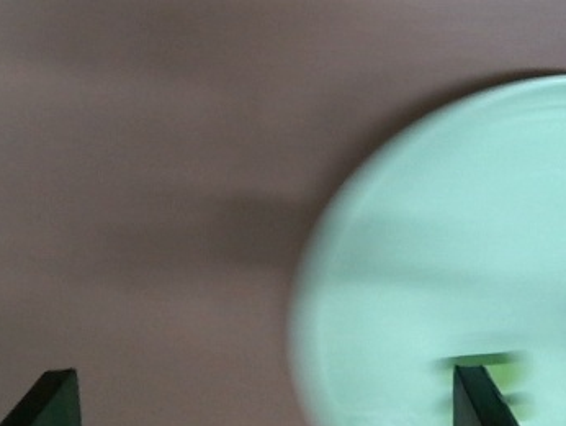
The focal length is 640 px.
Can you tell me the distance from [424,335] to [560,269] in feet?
0.197

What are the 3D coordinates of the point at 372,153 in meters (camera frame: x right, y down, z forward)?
(0.035, -0.023, 0.243)

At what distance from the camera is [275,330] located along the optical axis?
0.274 m

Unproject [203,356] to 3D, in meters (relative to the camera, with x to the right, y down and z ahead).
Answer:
(-0.034, 0.061, 0.282)

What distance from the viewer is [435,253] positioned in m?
0.251

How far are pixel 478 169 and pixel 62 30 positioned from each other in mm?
167

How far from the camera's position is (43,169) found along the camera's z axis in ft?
0.849

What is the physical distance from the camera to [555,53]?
0.223 meters

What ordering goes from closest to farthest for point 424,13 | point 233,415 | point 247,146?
point 424,13 < point 247,146 < point 233,415

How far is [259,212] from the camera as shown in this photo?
10.09 inches

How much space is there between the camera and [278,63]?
9.24 inches

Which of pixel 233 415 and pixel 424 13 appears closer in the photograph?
pixel 424 13

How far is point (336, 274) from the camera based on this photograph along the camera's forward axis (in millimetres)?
244

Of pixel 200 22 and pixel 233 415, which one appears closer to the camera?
pixel 200 22

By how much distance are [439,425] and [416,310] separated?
54 millimetres

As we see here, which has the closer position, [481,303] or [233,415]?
[481,303]

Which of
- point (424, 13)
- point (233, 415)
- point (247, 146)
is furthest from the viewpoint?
point (233, 415)

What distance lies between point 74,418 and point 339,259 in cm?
11.6

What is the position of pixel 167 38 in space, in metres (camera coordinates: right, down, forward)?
(-0.044, -0.066, 0.236)

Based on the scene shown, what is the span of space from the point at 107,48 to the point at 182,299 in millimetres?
107

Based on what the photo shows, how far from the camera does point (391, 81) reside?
0.764 ft

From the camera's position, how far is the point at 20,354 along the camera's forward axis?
0.291 metres

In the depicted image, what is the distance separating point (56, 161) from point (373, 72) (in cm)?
13.1
